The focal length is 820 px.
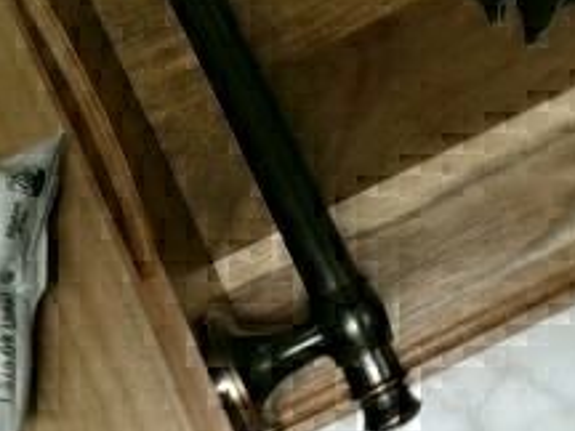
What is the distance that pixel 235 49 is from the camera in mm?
333

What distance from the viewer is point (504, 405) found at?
385mm

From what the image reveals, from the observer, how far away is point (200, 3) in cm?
33.4

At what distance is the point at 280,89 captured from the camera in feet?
1.308

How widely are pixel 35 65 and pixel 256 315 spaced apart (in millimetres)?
150

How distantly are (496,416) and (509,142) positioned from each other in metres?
0.129

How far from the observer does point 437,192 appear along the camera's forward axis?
0.385 m

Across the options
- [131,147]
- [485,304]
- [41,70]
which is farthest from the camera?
[485,304]

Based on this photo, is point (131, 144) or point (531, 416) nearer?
point (131, 144)

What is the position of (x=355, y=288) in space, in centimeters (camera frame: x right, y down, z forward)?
(2.6, 2.8, 31.8)

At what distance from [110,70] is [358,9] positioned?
12.2 cm

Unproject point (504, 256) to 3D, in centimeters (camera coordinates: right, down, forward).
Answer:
(10.2, 2.0, 38.0)

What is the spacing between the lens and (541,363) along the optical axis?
385 millimetres

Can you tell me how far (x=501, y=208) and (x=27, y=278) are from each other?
21.1 centimetres

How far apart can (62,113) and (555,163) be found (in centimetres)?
22.2

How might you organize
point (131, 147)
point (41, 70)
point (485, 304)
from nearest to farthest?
point (41, 70)
point (131, 147)
point (485, 304)

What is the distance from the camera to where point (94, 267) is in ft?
1.236

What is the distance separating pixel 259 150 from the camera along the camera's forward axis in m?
0.327

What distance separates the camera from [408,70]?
0.393 m

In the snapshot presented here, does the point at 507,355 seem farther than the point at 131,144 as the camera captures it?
Yes

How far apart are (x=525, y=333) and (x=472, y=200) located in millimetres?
68

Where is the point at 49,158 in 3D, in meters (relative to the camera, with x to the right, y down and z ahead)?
(-0.101, -0.025, 0.360)

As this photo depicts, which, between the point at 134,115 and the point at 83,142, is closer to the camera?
the point at 83,142
